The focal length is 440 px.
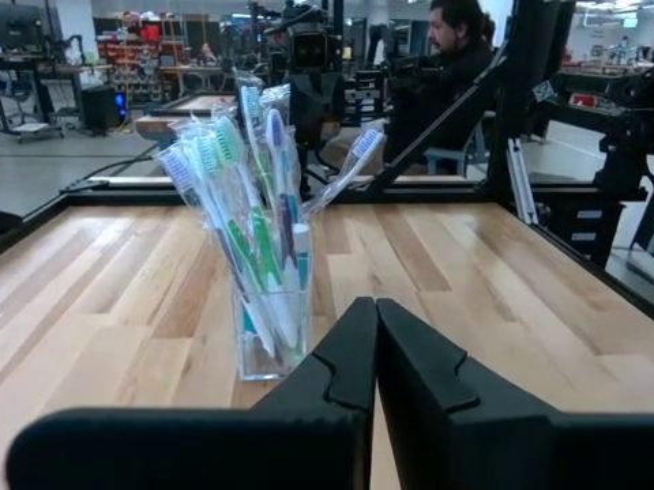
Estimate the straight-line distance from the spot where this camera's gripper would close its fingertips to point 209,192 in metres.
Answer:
0.256

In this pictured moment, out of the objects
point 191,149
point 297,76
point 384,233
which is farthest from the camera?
point 384,233

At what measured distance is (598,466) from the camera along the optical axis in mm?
35

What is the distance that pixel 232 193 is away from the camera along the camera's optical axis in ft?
1.093

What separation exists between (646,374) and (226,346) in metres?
0.355

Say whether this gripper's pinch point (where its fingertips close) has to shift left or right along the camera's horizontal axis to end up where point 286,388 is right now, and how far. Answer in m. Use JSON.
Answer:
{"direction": "left", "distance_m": 0.018}

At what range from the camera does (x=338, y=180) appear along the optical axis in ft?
1.413

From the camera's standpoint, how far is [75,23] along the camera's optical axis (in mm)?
4459

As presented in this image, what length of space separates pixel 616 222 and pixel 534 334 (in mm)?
530

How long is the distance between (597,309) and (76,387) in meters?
0.488

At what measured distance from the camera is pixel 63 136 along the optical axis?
199.36 inches

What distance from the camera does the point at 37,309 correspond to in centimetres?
43.5

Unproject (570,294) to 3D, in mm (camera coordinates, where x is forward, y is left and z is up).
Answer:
(477, -267, -55)

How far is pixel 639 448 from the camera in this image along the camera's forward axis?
1.35 inches

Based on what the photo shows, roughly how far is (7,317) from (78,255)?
0.463 feet

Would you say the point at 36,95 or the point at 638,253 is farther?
the point at 36,95

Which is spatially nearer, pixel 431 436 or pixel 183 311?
pixel 431 436

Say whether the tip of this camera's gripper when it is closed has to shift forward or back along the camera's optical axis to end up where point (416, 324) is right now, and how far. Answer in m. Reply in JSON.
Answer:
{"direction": "back", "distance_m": 0.021}

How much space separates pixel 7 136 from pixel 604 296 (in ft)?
20.138

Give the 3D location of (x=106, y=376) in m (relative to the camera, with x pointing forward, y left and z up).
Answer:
(0.348, 0.173, -0.104)

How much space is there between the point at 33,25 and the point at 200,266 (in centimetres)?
537.4

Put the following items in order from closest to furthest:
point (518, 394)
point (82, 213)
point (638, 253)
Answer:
point (518, 394), point (82, 213), point (638, 253)

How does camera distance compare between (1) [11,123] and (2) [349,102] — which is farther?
(1) [11,123]

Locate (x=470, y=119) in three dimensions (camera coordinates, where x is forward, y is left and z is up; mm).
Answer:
(743, -243, 213)

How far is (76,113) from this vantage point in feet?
16.031

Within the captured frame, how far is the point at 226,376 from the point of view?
0.352 meters

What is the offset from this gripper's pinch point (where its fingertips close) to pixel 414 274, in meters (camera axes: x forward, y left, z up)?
(0.408, -0.091, -0.014)
